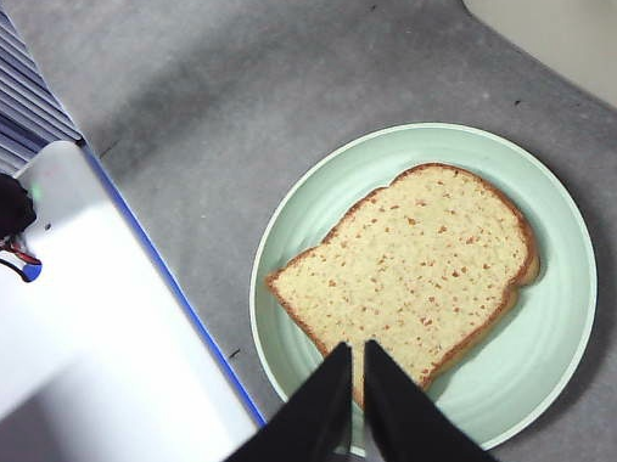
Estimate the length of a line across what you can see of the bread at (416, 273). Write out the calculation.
Physical size ≈ 14.0 cm
Edges: (321, 352), (507, 199)
Size in the image = √((507 - 321)² + (352 - 199)²) = 241 px
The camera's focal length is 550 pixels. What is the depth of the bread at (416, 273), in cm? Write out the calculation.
Distance from the camera = focal length × physical size / size in the image = 550 × 14.0 / 241 = 32.0 cm
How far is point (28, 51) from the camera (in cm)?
56.1
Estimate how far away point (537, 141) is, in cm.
34.9
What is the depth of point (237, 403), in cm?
34.6
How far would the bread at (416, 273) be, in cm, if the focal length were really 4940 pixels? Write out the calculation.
Distance from the camera = focal length × physical size / size in the image = 4940 × 14.0 / 241 = 287.0 cm
